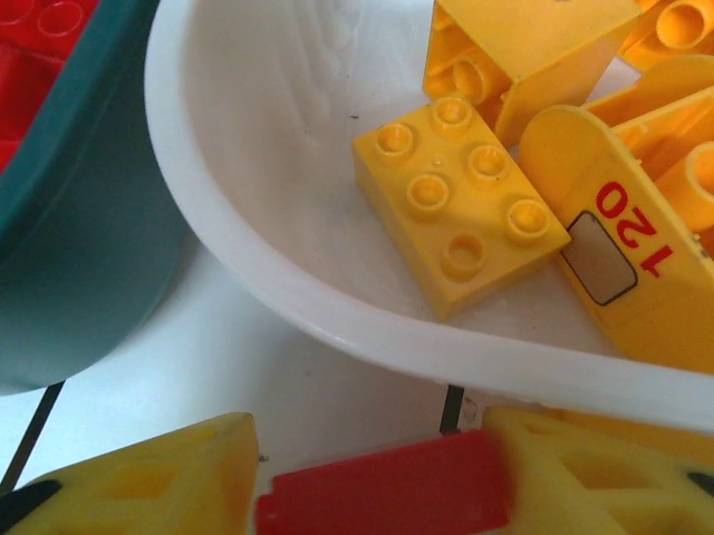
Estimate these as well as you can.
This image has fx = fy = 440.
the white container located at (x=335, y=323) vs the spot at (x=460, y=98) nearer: the white container located at (x=335, y=323)
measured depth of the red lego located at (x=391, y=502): 76 mm
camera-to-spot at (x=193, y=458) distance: 70 mm
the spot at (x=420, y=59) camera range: 139 mm
